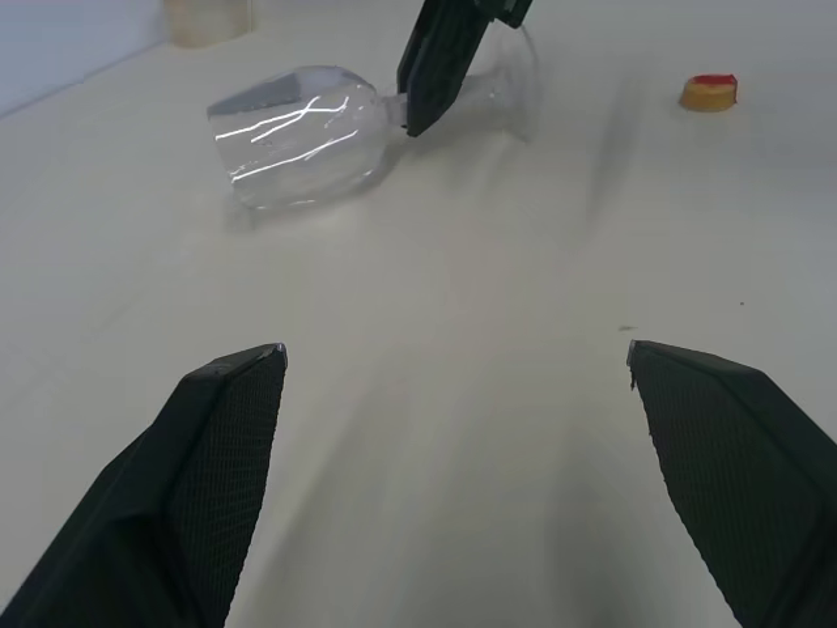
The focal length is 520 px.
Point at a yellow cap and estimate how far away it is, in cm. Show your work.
Location: (708, 92)
Endpoints: (683, 93), (736, 93)
Span in pixels = 736 − 683 = 53 px
True span ≈ 3.1 cm
Depth = focal length × true span / span in pixels = 520 × 3.1 / 53 = 30.4 cm
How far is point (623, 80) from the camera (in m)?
0.367
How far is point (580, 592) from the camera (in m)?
0.129
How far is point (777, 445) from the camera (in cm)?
6.3
